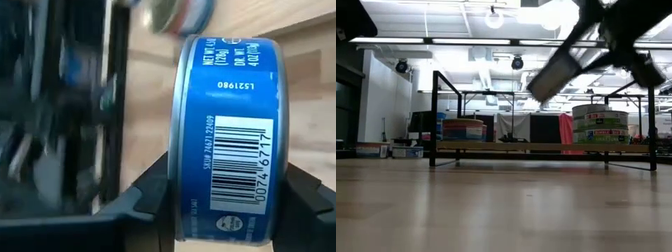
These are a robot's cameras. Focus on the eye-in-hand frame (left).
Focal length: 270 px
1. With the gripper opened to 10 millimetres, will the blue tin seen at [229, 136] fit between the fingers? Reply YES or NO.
NO
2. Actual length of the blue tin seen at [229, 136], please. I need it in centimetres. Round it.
7 centimetres
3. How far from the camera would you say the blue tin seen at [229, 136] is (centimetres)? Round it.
8 centimetres
